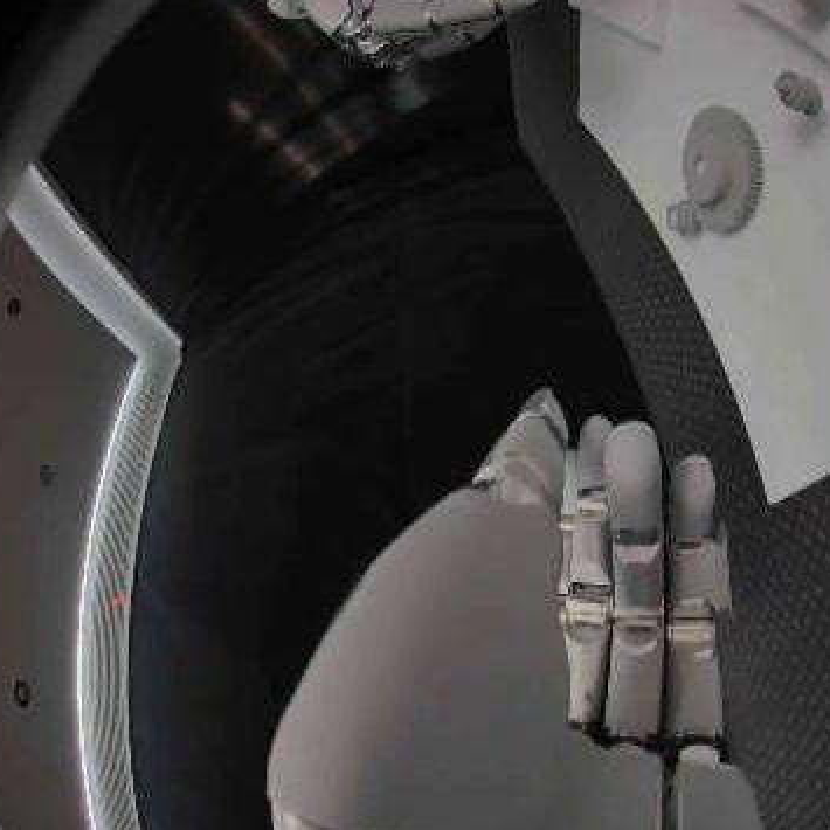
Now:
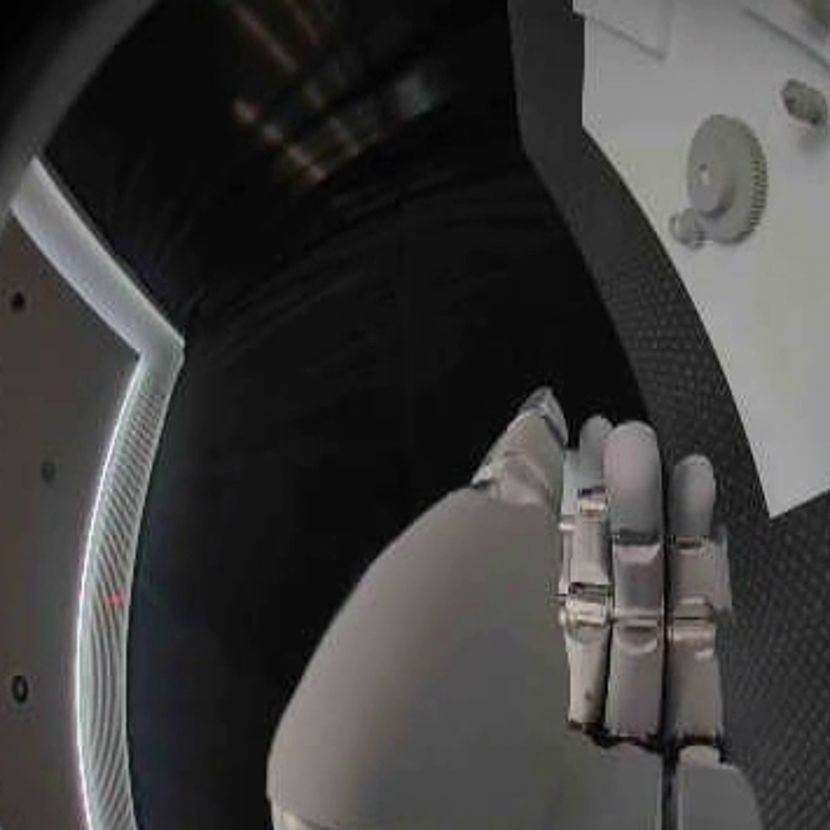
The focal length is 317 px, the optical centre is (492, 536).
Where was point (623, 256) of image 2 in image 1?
[620, 247]
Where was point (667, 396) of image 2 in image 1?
[666, 387]
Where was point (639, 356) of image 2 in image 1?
[637, 347]
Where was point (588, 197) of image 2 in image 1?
[585, 190]
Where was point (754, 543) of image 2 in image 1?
[752, 531]
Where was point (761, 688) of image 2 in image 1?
[761, 676]
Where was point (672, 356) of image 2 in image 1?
[670, 346]
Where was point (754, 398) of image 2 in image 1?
[751, 386]
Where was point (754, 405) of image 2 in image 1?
[751, 393]
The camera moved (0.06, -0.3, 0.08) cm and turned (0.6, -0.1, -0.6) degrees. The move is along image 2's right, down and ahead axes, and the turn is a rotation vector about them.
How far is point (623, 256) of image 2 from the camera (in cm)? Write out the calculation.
In image 1: (620, 247)
Lens distortion: too large to triangulate
Depth ≈ 26.0 cm
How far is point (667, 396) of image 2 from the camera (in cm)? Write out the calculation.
In image 1: (666, 387)
Lens distortion: too large to triangulate
Depth ≈ 25.4 cm
